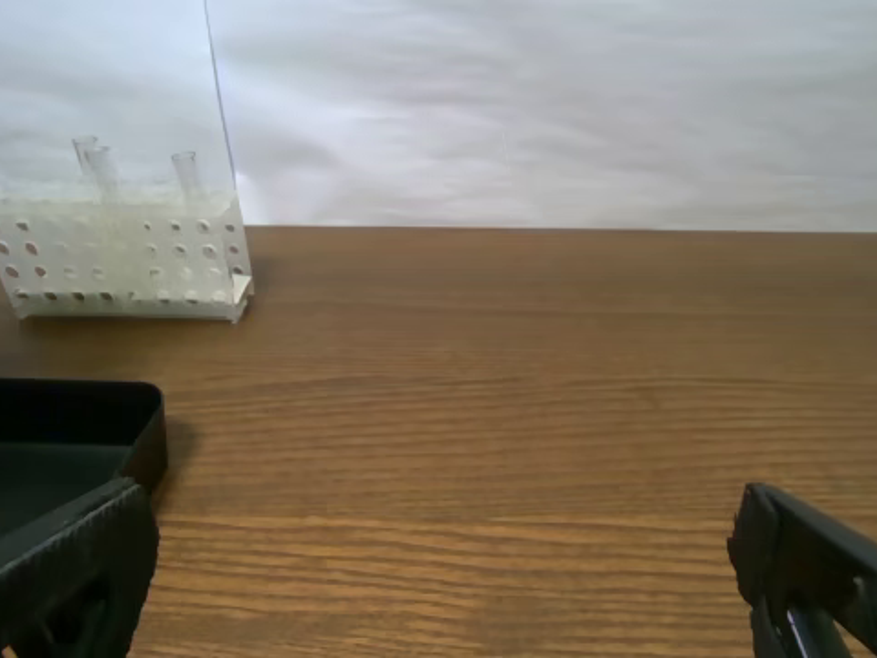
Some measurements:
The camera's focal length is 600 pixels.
Reading the photo left to right like a line of English text, do you come to the tray at pixel (8, 439) after or before the photo's centre? -> before
The white perforated rack at pixel (116, 265) never gets reached by a sideways scan starting at the image centre if the scan goes which way, left or right? -> right
Would you be wrong to say the white perforated rack at pixel (116, 265) is in neither the centre nor the right of the picture? -> no
Should the operator aim the camera further right or left to push the tray at pixel (8, 439) out of the frame sooner? -> right
